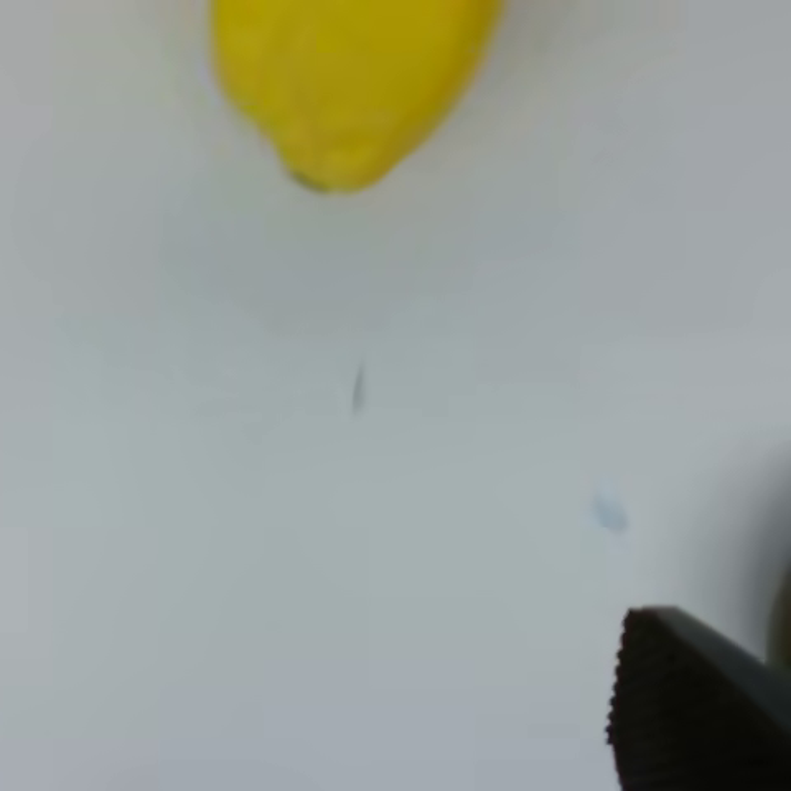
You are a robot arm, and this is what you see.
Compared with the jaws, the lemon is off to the right.
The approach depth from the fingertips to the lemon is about 0.11 m.
